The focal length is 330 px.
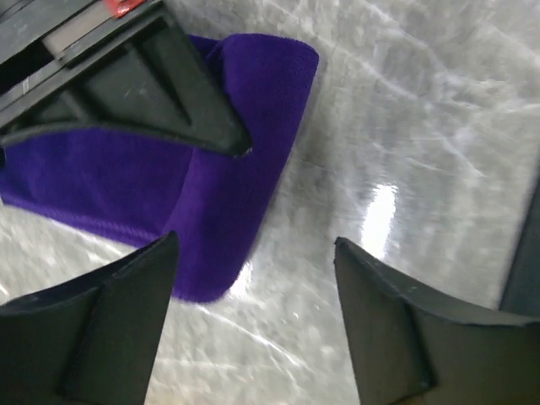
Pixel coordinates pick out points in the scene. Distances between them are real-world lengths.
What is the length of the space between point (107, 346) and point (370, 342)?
74 mm

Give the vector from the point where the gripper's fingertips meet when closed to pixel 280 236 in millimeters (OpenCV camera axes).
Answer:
(14, 5, 82)

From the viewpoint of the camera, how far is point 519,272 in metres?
0.213

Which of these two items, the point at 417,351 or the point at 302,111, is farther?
the point at 302,111

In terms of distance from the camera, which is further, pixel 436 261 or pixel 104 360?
pixel 436 261

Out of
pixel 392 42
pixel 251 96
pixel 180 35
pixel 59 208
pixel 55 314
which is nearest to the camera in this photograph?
pixel 55 314

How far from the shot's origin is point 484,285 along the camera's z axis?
0.218 m

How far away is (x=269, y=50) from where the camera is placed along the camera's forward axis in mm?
172

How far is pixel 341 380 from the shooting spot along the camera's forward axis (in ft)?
0.799

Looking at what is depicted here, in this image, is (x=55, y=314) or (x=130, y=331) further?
(x=130, y=331)

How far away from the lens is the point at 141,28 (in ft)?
0.467

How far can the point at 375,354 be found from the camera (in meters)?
0.094

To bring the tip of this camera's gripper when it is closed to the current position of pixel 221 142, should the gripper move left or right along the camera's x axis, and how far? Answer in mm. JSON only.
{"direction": "left", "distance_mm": 20}

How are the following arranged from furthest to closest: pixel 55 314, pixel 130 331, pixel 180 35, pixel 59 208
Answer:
1. pixel 59 208
2. pixel 180 35
3. pixel 130 331
4. pixel 55 314

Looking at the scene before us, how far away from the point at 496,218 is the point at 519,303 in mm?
60

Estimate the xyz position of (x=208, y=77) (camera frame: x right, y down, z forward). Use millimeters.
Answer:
(-30, -64, 167)

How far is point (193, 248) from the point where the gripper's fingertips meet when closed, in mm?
50

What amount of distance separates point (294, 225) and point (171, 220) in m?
0.082

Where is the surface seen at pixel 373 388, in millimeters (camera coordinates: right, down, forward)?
(30, 54, 95)

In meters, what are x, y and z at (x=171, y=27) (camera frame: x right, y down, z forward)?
(-0.044, -0.081, 0.149)

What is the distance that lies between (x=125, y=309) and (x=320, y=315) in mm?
169

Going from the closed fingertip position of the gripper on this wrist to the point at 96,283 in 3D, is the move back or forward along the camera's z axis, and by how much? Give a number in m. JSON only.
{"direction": "back", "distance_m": 0.061}

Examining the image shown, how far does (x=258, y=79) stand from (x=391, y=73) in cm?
8.9

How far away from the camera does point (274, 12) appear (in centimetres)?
20.8

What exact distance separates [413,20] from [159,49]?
150mm

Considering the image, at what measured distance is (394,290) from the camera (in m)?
0.087

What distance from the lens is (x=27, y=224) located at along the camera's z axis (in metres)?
0.256
